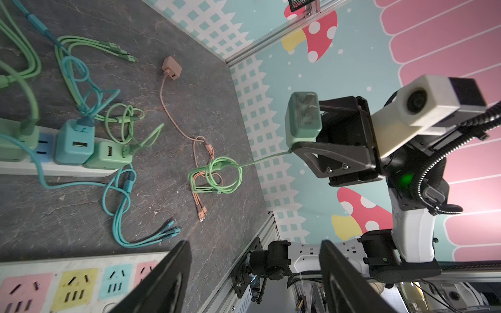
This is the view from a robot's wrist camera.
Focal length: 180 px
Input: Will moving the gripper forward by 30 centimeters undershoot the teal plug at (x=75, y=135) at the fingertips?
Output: no
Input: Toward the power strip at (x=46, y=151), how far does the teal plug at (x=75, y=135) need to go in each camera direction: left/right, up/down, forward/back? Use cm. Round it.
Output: left 4 centimeters, down 2 centimeters and forward 1 centimeter
